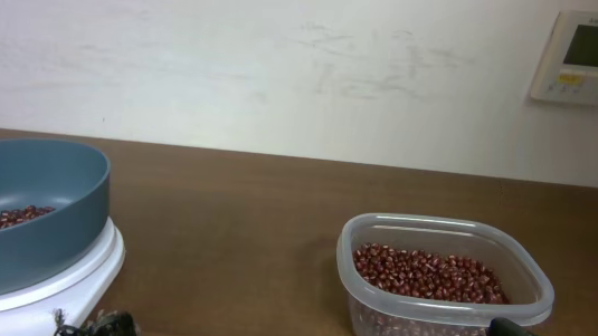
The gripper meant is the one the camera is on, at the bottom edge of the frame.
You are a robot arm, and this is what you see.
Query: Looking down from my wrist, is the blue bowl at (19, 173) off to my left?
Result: Yes
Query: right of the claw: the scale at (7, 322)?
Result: No
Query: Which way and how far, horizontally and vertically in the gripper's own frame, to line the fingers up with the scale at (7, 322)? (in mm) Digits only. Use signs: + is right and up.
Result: -219, -114
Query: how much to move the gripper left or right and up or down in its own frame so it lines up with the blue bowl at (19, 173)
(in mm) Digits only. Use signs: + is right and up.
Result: -279, -47
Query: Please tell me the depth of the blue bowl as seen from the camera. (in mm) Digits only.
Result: 339
